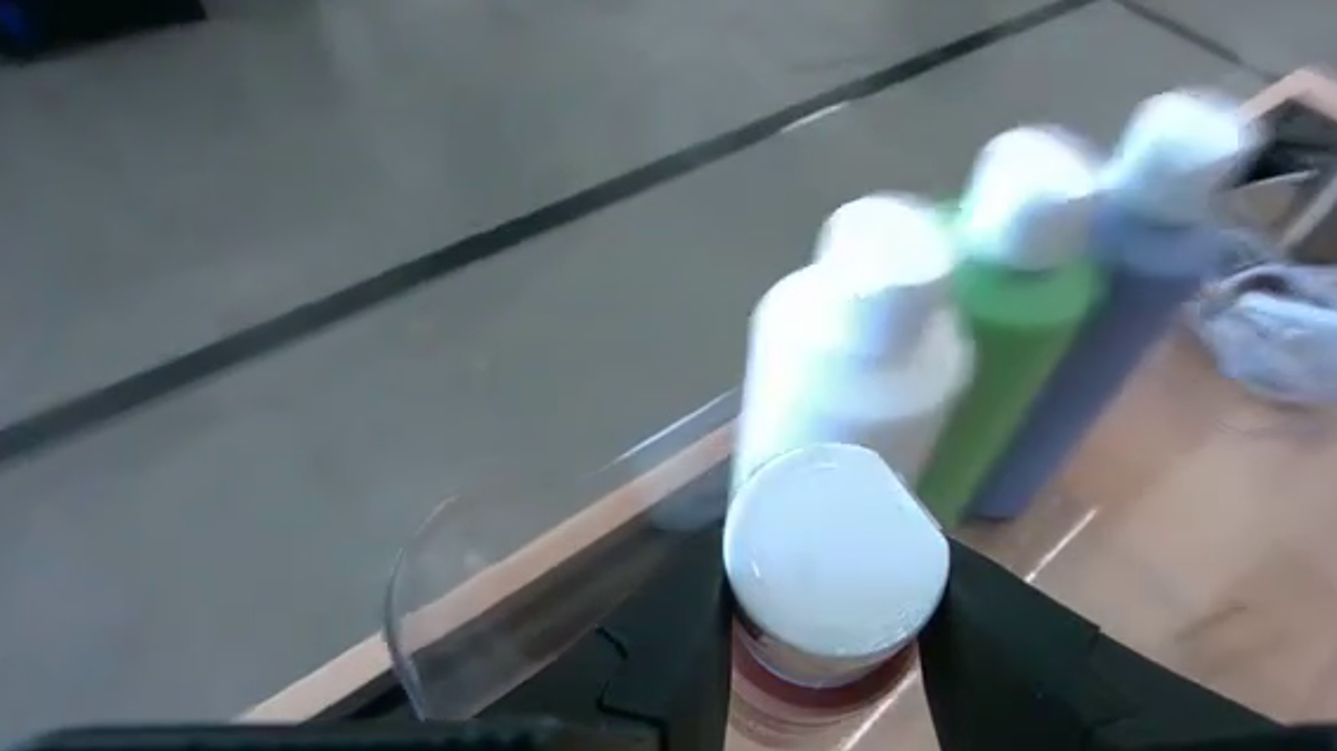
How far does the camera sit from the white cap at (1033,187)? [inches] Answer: around 6.7 inches
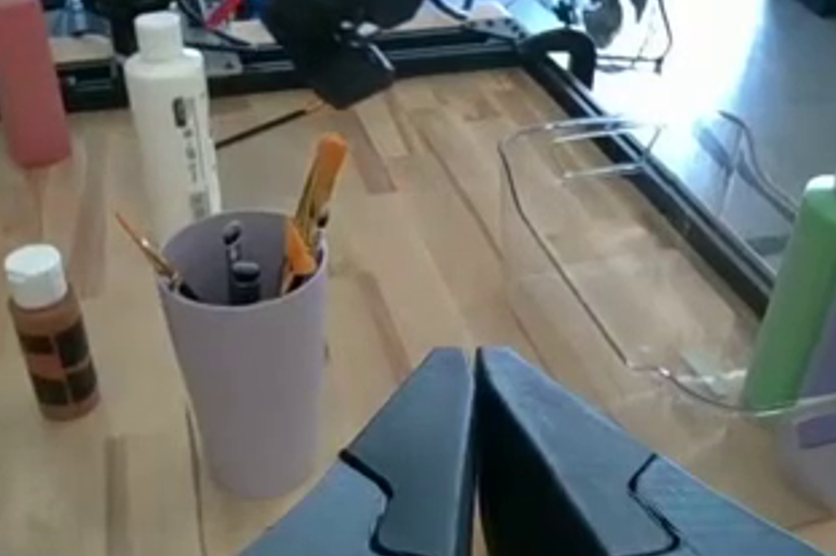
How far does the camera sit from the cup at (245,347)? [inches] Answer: around 14.9 inches
